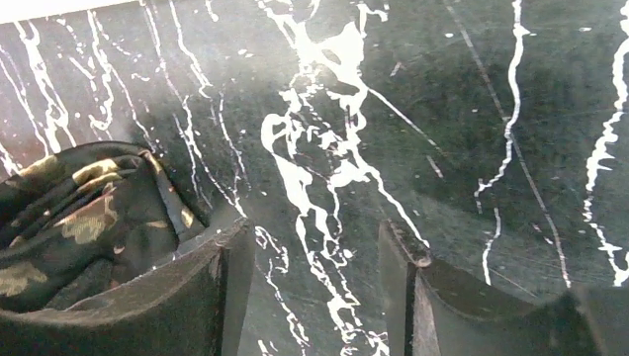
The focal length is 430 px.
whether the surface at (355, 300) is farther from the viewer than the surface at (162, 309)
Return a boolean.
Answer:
True
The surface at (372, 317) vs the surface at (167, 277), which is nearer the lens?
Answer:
The surface at (167, 277).
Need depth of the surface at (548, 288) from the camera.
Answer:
15.4 cm.
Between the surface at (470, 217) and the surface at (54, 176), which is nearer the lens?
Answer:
The surface at (470, 217).
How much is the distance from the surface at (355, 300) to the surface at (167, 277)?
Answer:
14.4 cm.
